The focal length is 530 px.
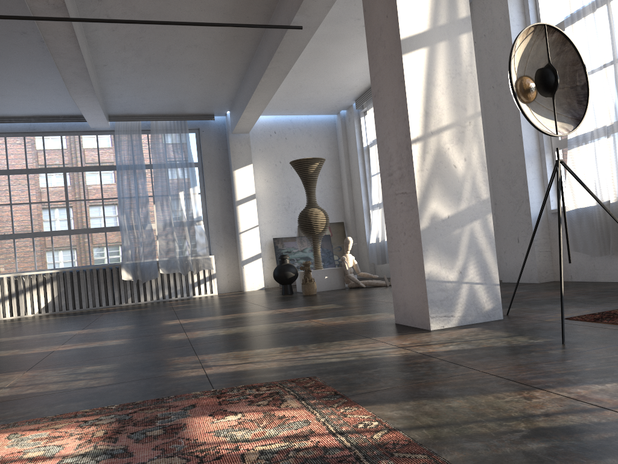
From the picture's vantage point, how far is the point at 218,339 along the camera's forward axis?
4.27 meters

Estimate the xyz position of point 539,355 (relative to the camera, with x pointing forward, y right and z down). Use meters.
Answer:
(2.55, 0.99, 0.53)

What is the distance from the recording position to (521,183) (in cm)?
659

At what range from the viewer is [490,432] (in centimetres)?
159

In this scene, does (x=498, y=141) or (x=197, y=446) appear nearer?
(x=197, y=446)

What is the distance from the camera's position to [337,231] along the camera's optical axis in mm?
12871

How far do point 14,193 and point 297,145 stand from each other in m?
6.07

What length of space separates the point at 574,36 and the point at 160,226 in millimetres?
8499

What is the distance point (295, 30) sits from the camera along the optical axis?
678 cm

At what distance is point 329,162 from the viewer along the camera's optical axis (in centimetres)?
1295

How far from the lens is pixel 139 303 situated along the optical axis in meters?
11.1

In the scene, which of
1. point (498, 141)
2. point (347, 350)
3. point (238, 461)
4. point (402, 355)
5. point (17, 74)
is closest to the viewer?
point (238, 461)

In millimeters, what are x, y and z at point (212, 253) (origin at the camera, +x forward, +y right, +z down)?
(11968, -2679, 218)

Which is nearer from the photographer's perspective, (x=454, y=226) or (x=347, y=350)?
(x=347, y=350)

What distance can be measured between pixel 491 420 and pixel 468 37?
9.94 ft

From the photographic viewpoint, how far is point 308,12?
6.32 metres

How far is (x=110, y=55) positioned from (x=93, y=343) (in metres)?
5.15

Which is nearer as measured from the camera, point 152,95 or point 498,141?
point 498,141

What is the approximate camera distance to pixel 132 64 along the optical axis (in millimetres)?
8620

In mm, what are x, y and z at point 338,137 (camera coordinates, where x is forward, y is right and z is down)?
(12973, 156, -2576)

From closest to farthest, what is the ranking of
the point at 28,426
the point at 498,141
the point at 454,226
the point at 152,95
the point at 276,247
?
the point at 28,426
the point at 454,226
the point at 498,141
the point at 152,95
the point at 276,247

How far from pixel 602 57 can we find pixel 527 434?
516cm

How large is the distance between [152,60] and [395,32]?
5.96 metres
